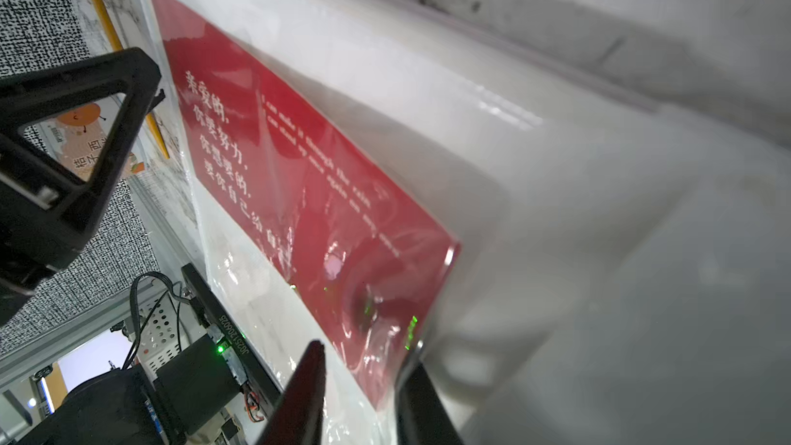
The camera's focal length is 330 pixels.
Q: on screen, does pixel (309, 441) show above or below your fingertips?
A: Below.
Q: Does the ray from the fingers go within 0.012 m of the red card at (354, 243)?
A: No.
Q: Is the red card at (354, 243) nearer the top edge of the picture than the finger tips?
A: Yes.
